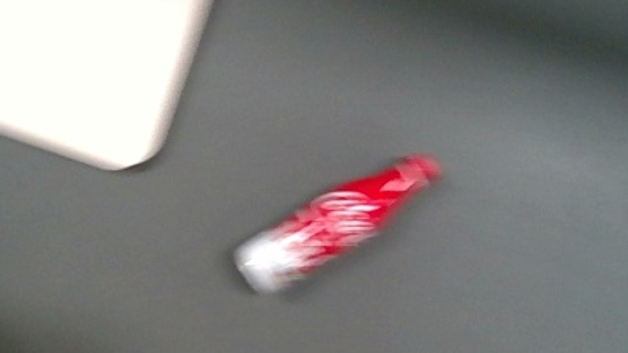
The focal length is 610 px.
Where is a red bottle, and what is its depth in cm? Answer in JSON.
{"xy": [337, 221], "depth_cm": 53.7}
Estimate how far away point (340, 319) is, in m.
0.585
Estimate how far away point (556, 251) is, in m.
0.572
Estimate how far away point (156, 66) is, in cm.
56.7
